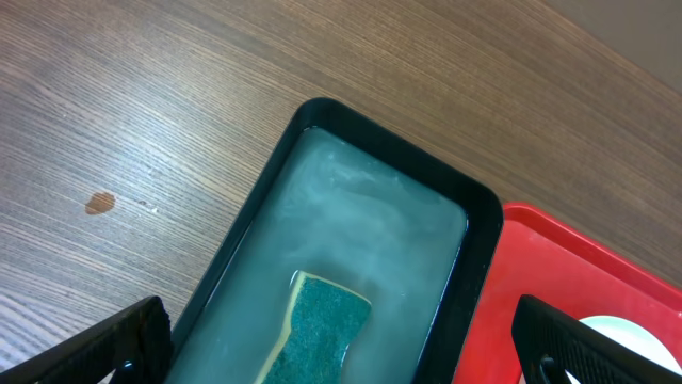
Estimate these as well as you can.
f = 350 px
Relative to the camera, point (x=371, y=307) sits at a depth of 278 millimetres.
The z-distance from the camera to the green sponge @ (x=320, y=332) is 239 millimetres.
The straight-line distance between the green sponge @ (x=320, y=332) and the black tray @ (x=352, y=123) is 158 millimetres.
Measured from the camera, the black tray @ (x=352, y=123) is 276 millimetres away.
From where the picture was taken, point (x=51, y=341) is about 226 millimetres away.
